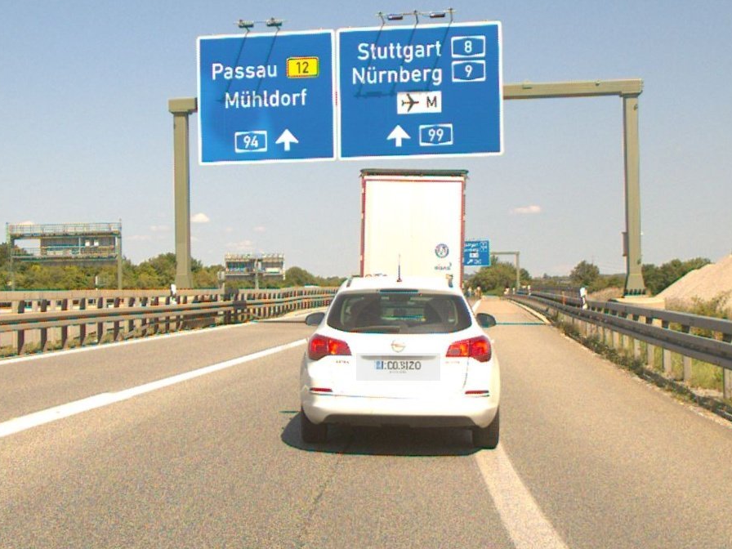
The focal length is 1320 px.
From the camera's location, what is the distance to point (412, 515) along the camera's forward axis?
339 inches

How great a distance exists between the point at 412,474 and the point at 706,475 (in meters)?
2.41

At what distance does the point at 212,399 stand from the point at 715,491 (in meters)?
7.50

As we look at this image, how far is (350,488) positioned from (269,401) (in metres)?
6.37

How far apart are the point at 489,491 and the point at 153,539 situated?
10.0 feet

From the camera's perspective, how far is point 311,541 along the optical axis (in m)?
7.66

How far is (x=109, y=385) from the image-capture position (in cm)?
1799

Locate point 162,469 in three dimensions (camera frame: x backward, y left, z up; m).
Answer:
(-10.16, 1.57, -1.44)

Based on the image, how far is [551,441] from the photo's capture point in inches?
495

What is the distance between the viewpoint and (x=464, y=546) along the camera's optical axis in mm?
7550

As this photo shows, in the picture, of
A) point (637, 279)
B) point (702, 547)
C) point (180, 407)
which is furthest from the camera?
point (637, 279)

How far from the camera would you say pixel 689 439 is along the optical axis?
1307 centimetres

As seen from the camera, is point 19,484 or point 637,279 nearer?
point 19,484

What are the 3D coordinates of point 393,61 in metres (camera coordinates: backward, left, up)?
(-42.93, -0.86, 6.59)

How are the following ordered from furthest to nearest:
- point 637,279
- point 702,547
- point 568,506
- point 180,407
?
point 637,279, point 180,407, point 568,506, point 702,547

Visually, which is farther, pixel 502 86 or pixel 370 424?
pixel 502 86

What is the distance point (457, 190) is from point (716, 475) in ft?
71.4

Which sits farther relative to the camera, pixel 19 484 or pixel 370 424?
pixel 370 424

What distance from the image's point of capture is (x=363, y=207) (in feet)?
106

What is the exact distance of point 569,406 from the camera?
16.0 meters

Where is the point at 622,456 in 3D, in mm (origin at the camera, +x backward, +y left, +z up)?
(-11776, -2229, -1510)

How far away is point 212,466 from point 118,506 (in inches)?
84.2

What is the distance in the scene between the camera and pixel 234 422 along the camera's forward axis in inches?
532
